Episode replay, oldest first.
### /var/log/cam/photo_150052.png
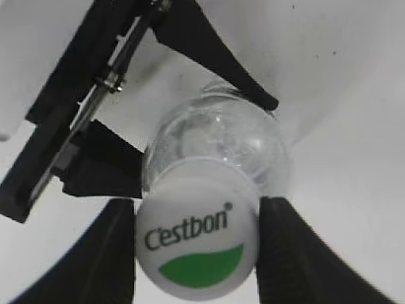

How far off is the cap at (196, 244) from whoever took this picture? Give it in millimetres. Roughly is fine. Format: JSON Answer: {"answer_mm": 113}
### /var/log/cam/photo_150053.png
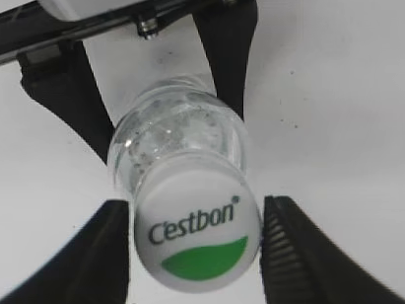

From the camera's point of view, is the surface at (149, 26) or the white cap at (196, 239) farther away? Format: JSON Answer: {"answer": "surface at (149, 26)"}
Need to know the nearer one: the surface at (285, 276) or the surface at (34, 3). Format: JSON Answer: {"answer": "surface at (285, 276)"}
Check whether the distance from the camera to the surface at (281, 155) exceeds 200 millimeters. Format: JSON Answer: {"answer": true}
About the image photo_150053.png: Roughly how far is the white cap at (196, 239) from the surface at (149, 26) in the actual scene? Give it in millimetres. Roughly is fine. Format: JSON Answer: {"answer_mm": 101}
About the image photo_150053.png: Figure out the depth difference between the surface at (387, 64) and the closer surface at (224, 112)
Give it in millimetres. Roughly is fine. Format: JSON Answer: {"answer_mm": 121}
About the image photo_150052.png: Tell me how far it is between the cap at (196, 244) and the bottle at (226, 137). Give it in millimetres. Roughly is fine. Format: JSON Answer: {"answer_mm": 43}
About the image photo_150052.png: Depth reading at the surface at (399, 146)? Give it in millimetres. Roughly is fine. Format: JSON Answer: {"answer_mm": 284}
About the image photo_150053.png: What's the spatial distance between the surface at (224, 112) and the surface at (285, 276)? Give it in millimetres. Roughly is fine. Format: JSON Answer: {"answer_mm": 89}
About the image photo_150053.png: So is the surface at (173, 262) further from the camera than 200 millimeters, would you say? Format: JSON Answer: {"answer": false}
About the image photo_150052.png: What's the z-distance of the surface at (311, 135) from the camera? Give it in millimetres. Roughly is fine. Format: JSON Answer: {"answer_mm": 288}
